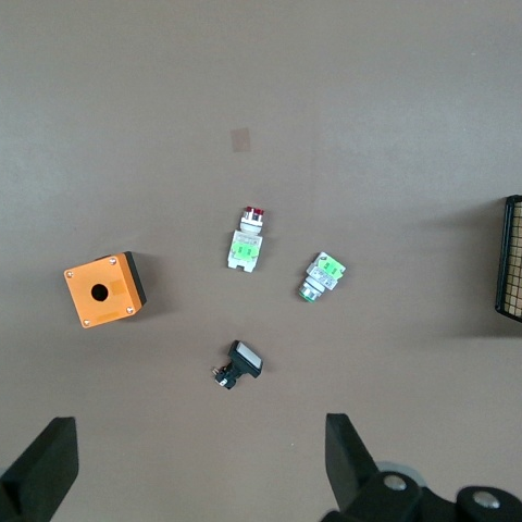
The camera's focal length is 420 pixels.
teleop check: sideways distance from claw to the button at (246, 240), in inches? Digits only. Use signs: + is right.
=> 1.2
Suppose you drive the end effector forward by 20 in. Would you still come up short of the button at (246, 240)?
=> no
